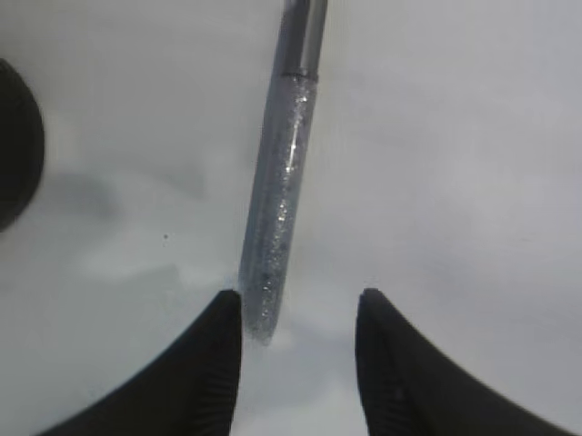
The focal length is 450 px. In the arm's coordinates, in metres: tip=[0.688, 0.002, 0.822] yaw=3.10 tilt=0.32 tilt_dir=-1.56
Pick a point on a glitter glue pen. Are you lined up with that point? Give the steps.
Glitter glue pen: pixel (277, 218)
Going straight down, the gripper lands at: (300, 276)
Gap right in the image ≈ -0.009 m
Gap up in the image ≈ 0.023 m
Image right, in the arm's axes = (cos(yaw), sin(yaw)) = (cos(3.10), sin(3.10)) = (-0.999, 0.042)
Image up, in the arm's axes = (-sin(yaw), cos(yaw)) = (-0.042, -0.999)
Move = gap right × image right + gap up × image up = -0.009 × (-0.999, 0.042) + 0.023 × (-0.042, -0.999) = (0.008, -0.023) m
Goal = tip + move = (0.688, 0.002) + (0.008, -0.023) = (0.696, -0.021) m
Length of the move = √(0.008² + (-0.023)²) = 0.024 m
Lined up (within 0.02 m)? 0.024 ≥ 0.02, so no
